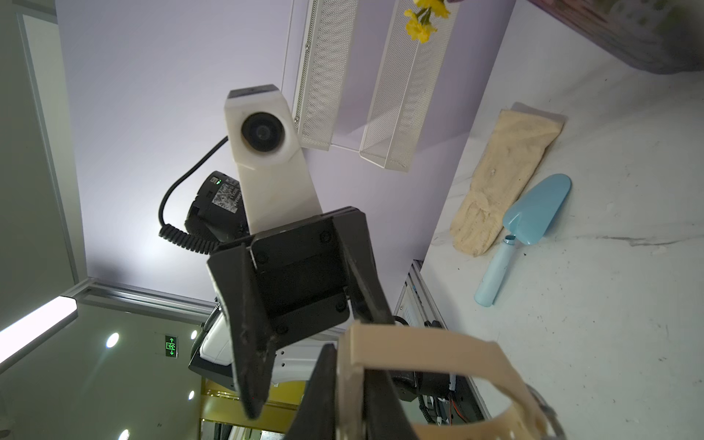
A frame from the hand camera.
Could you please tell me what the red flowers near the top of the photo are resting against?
The flowers there are yellow, not red.
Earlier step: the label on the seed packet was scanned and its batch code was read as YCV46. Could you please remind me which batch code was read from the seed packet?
It was YCV46.
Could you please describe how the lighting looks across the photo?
The lighting is fairly dim and uneven, with a few bright ceiling lights in the background.
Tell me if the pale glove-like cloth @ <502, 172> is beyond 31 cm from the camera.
Yes
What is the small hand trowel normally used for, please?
Digging and moving soil
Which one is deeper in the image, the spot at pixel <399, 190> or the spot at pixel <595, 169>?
The spot at pixel <399, 190>
